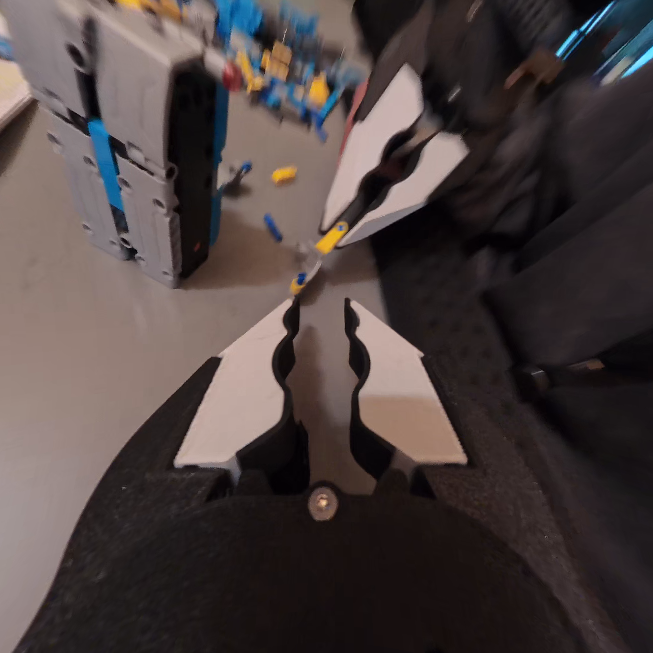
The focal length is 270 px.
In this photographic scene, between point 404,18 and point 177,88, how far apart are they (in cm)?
145.3

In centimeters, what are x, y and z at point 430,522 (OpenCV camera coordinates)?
(1.9, 3.5, 4.9)

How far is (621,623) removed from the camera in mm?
156

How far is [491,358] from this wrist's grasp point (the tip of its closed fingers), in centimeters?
15.1

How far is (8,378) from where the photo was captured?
0.121 m

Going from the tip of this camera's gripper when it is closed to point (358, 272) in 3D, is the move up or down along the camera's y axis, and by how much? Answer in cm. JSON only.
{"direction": "up", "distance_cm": 3.2}

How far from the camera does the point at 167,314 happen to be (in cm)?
16.0

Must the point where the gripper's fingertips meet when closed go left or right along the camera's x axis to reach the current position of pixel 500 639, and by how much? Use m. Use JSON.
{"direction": "right", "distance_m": 0.024}

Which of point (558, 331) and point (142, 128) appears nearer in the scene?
point (142, 128)

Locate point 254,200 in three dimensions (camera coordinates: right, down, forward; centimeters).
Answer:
(-6.0, -10.6, 23.0)

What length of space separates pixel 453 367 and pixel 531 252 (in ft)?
0.690

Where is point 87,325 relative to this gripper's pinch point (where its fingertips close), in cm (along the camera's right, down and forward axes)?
(-12.4, 1.4, -1.1)

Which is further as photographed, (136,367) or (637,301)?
(637,301)

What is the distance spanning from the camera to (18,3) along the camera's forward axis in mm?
83

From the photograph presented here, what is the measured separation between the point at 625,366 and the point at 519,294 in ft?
0.329

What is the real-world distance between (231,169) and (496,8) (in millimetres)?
189

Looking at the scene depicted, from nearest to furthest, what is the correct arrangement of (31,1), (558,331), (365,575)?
(365,575) < (31,1) < (558,331)

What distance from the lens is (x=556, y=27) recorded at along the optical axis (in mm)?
143

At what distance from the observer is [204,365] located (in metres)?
0.089

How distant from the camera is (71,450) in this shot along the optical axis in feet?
0.387

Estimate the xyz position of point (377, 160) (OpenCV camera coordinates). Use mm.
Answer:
(31, -100, 164)

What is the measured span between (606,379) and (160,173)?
0.314 meters

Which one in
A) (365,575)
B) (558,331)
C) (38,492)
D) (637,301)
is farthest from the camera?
(558,331)

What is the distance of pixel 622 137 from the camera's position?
0.806 feet

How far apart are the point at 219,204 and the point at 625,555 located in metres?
0.333

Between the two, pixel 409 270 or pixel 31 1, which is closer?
pixel 31 1

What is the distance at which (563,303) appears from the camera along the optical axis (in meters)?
0.241
